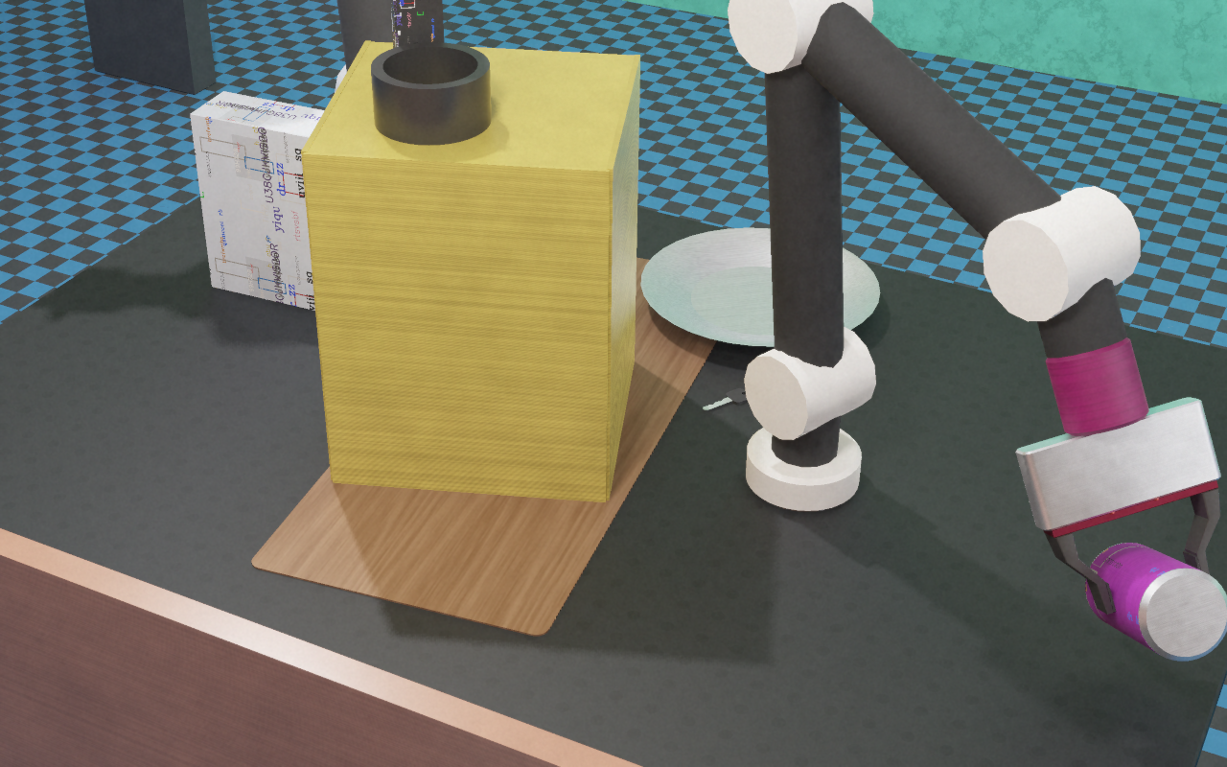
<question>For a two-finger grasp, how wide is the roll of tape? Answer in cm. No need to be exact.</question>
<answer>9 cm</answer>
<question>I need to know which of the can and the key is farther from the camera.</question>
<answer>the key</answer>
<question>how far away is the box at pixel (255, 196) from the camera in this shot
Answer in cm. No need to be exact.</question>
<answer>179 cm</answer>
